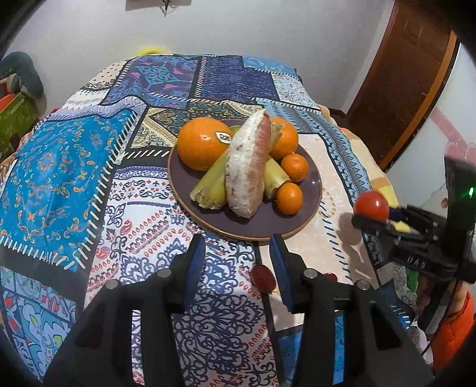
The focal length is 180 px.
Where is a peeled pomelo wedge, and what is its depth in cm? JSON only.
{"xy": [248, 149], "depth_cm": 14.1}
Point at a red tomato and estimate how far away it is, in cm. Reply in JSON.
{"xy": [371, 203], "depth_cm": 17.3}
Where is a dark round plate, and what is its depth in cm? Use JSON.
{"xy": [268, 222], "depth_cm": 18.8}
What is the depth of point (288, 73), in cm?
47.2
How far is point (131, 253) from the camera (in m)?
0.143
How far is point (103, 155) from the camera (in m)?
0.187
